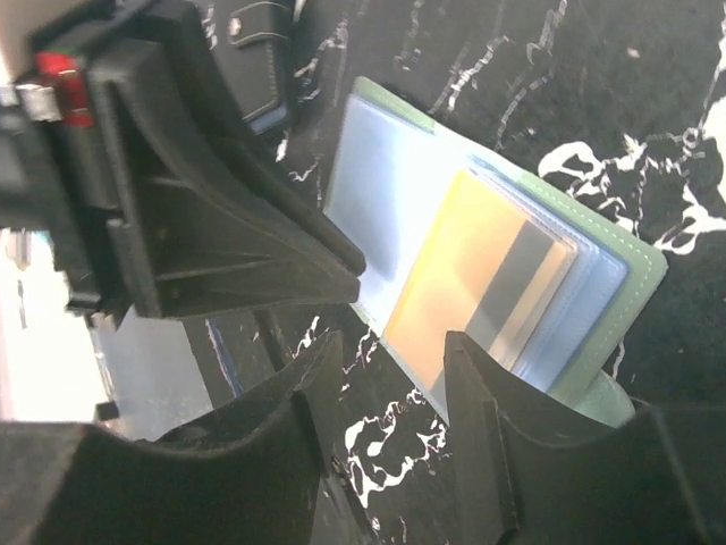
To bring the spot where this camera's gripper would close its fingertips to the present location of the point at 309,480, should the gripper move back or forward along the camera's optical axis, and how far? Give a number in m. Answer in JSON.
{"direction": "back", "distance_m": 0.053}

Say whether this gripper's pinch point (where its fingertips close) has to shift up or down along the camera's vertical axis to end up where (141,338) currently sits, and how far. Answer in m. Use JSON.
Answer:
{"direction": "down", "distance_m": 0.063}

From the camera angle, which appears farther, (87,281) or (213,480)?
(87,281)

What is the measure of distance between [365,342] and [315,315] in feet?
0.159

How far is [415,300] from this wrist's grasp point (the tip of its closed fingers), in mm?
62

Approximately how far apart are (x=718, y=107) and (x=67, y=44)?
0.561 ft

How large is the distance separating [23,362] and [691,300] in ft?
8.562

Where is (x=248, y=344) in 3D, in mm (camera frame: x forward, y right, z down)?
(377, -85, 54)

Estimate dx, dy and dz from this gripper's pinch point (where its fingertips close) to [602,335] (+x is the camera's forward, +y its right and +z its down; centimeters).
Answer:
(0.1, 6.7, -0.1)

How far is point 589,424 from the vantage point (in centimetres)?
7.4

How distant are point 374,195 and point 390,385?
0.092 metres

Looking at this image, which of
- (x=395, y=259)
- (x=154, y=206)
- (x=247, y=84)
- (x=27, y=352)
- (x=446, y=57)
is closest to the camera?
(x=154, y=206)

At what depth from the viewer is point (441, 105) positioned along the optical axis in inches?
7.87

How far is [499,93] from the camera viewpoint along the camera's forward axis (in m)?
0.176

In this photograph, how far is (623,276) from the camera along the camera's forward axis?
0.141 metres

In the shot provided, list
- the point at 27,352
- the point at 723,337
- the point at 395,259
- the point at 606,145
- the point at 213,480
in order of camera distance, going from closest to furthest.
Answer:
1. the point at 213,480
2. the point at 723,337
3. the point at 606,145
4. the point at 395,259
5. the point at 27,352

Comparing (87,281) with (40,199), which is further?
(87,281)

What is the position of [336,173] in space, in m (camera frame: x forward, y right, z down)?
(0.248, -0.013, -0.049)

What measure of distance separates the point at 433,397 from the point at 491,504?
13.0 centimetres

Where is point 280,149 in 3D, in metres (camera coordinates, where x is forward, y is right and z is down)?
(0.310, -0.050, -0.076)

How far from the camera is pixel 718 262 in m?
0.124

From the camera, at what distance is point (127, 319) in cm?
68.7

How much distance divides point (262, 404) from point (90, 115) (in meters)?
0.100

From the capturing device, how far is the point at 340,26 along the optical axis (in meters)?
0.250

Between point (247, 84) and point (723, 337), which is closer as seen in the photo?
point (723, 337)

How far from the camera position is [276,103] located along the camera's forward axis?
0.280 m

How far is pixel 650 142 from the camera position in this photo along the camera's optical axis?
136mm
